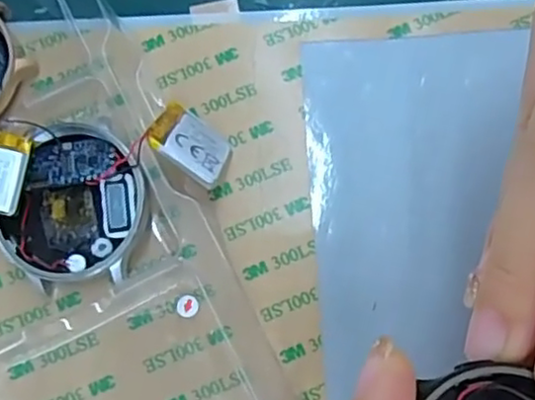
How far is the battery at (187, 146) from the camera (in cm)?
18.8
